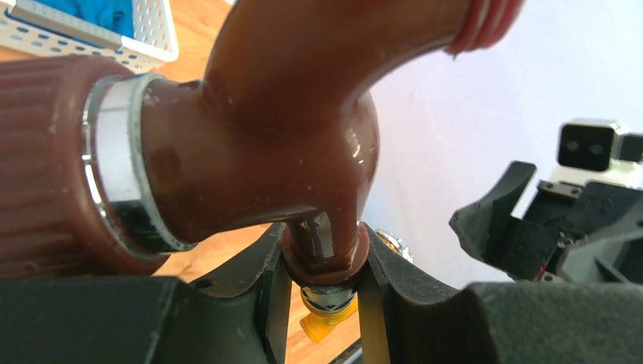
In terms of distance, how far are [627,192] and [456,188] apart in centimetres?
55.5

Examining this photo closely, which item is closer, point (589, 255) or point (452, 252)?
point (589, 255)

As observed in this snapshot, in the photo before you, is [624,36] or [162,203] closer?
[162,203]

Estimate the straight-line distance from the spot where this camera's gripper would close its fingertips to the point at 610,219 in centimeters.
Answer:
22.8

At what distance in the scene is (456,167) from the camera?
0.790m

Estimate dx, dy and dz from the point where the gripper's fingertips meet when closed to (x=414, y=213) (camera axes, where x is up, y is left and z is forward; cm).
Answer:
(-5.4, -22.3, 68.8)

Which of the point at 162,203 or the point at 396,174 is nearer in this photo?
the point at 162,203

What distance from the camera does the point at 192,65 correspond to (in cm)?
51.1

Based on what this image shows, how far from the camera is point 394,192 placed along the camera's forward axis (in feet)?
2.843

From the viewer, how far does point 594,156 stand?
275mm

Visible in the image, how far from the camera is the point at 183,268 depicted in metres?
0.391

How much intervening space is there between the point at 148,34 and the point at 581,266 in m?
0.484

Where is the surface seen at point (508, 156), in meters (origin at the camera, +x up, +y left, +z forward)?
(0.065, -0.408, 0.732)

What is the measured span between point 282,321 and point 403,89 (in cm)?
85.4

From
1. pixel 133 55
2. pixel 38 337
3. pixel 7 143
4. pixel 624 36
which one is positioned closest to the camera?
pixel 38 337

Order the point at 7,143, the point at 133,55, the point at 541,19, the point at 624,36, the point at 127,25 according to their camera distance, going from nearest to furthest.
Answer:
the point at 7,143 < the point at 133,55 < the point at 127,25 < the point at 624,36 < the point at 541,19

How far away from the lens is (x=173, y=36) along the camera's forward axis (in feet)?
1.248

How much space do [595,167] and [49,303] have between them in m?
0.356

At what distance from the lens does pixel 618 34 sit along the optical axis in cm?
63.5

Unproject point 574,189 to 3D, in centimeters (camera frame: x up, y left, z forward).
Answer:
(-0.3, -20.8, 27.2)

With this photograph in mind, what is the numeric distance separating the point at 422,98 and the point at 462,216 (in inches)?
26.44

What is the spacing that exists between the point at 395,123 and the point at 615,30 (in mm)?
475

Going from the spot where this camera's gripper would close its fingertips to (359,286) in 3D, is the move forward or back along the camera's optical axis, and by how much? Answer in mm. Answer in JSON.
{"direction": "back", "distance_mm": 37}

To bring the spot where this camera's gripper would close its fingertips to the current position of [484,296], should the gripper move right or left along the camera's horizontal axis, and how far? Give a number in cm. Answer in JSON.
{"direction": "right", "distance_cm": 1.7}

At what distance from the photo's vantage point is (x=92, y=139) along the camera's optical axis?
5.7cm

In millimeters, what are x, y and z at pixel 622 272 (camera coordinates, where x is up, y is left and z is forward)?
(-58, -198, 216)

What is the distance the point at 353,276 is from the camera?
0.348ft
